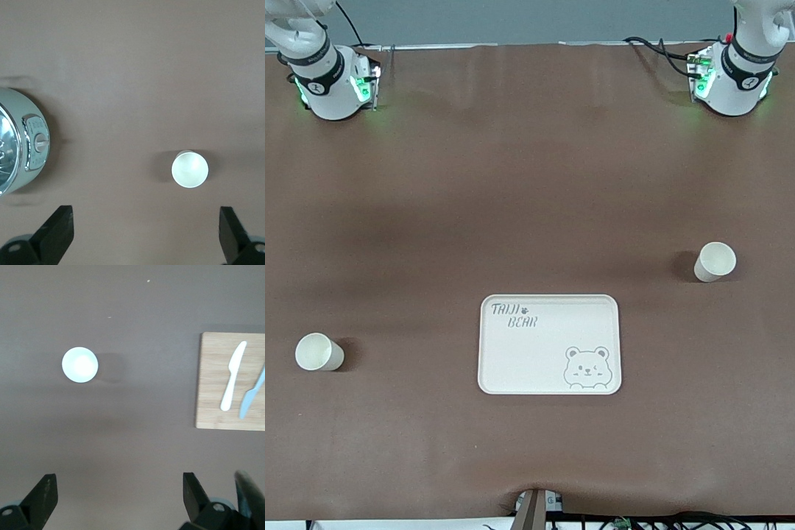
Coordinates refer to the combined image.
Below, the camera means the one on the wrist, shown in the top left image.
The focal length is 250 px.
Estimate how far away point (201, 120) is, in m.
0.599
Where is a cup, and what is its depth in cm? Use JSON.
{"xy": [190, 168], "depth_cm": 56.1}
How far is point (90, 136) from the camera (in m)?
0.609
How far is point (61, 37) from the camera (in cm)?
58.9
